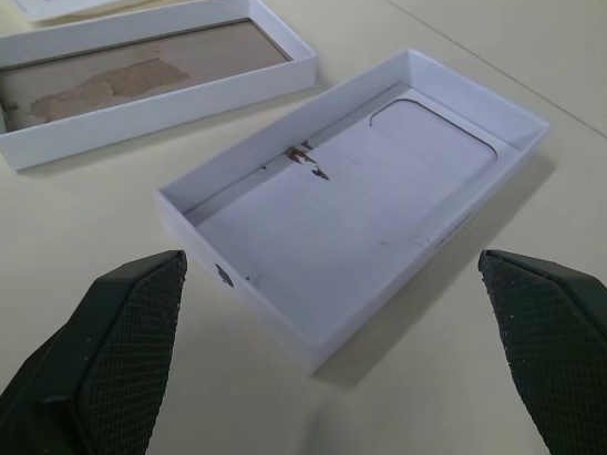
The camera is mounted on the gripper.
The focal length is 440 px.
distance camera the lid at x=357, y=203
Answer:
Approximately 0.212 m.
What distance separates the spot at pixel x=316, y=385 from the lid at x=357, y=203?
Answer:
Approximately 0.091 m.
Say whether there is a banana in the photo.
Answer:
No, there is no banana in view.
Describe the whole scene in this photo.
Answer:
A shallow white rectangular box or lid lies open on a pale surface, with a few dark reddish-brown marks and a curved line inside it. Another shallow white box with a brownish inside sits behind it to the left, and part of another pale item shows at the top edge. Two dark textured gripper fingers reach in from the lower left and right.
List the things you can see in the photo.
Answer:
Two shallow white open boxes or lids, part of another pale item at the top edge, two dark gripper fingers and a pale surface.
Compute the depth of the spot at pixel x=232, y=162 in camera coordinates.
Answer:
Approximately 0.211 m.
